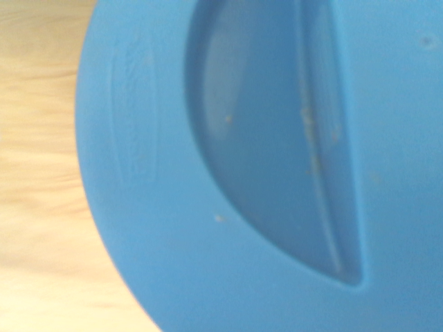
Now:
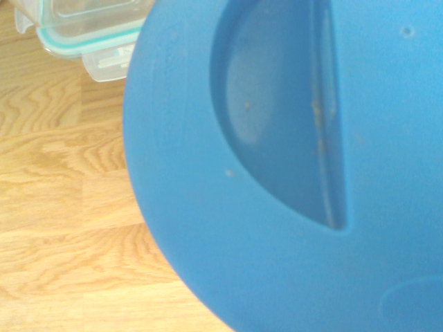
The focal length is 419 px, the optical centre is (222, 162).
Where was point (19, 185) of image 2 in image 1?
[55, 114]
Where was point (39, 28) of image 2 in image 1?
out of view
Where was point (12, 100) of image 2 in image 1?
[59, 27]
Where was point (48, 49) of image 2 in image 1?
out of view
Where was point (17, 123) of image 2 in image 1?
[62, 52]
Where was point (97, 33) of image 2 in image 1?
out of view
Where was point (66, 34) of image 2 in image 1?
out of view
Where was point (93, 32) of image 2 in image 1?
out of view
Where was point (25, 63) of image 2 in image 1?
out of view
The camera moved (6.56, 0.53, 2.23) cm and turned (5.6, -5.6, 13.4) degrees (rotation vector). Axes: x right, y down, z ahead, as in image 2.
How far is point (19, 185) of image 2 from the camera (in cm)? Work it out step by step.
Same point in image 1: (55, 114)
Lens distortion: small
Corrected for the turn = (55, 114) rotated by (-5.6, 5.6, -13.4) degrees = (99, 190)
Shift in x = 99 - 19 = 80 px
Pixels from centre = 99 - 222 = -123 px
Depth = (focal length · move right - pixels from centre · move ahead) / shift = (419 · 6.56 - (-123) · 2.23) / 80 = (2748.64 - (-274.29)) / 80 = 3022.93 / 80 = 37.8 cm
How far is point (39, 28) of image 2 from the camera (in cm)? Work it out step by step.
Same point in image 1: out of view, so can't triangulate
Estimated depth ≈ 33.1 cm
